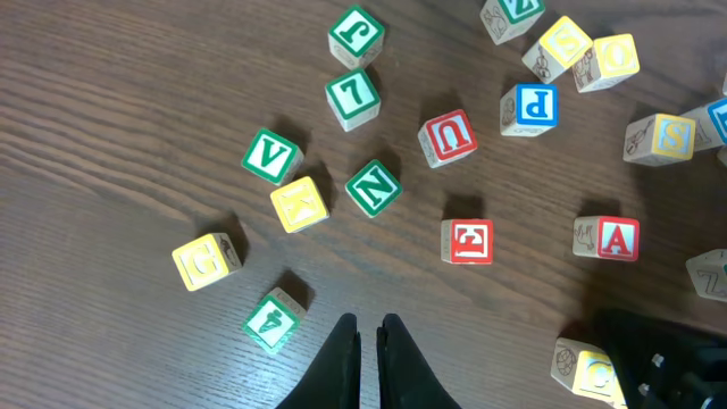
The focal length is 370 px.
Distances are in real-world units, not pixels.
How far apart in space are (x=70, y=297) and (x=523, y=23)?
390mm

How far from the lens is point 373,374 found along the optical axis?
0.274 metres

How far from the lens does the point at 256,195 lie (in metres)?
0.280

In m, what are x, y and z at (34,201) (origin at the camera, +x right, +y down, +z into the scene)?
(-0.250, -0.002, 0.275)

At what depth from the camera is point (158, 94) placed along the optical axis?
28.4 cm

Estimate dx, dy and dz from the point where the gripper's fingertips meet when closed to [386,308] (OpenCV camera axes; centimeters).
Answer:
(1.7, 4.4, 18.2)

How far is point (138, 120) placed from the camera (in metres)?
0.282

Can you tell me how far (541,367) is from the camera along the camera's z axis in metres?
0.277

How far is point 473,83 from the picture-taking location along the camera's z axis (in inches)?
11.47

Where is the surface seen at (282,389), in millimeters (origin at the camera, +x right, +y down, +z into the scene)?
(-62, 136, 271)

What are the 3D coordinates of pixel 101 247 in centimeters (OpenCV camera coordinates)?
(-19.8, 3.2, 27.4)

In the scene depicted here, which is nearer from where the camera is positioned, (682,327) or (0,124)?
(682,327)

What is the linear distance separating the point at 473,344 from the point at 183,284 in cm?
22.2

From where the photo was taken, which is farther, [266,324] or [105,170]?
[105,170]

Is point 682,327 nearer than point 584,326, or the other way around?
point 682,327

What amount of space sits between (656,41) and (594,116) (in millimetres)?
83

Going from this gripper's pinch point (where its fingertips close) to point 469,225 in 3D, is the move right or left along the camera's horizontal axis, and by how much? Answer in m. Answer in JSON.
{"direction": "right", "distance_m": 0.072}

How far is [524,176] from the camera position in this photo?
28.7 cm

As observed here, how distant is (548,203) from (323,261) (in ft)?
0.589

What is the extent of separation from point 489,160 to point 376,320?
150 millimetres

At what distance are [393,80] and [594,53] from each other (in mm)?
147

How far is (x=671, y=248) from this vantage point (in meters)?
0.287

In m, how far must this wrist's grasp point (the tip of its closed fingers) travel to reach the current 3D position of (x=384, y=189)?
0.164

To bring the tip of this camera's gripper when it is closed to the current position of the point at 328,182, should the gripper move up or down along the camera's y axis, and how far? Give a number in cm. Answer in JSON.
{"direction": "up", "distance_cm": 5.1}

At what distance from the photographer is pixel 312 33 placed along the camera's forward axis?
0.291m
